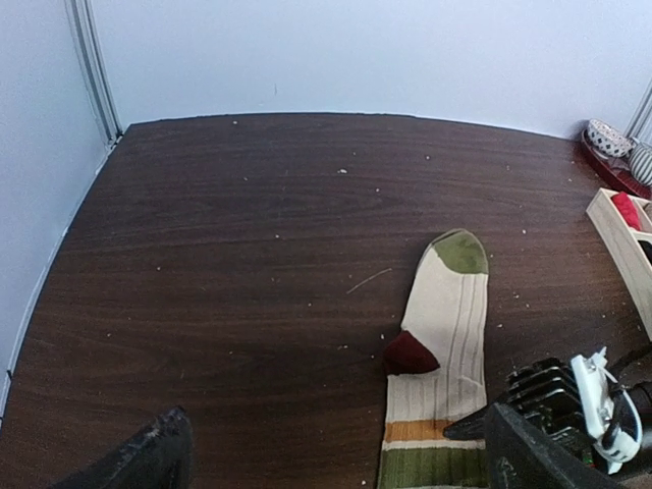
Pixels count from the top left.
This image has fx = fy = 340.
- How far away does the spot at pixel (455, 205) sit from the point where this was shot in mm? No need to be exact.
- 419 millimetres
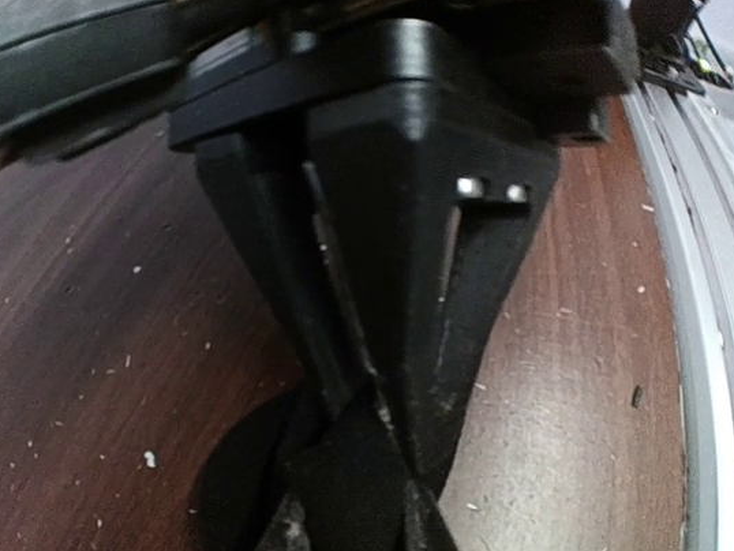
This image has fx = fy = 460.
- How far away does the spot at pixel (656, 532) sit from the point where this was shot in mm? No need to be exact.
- 100 millimetres
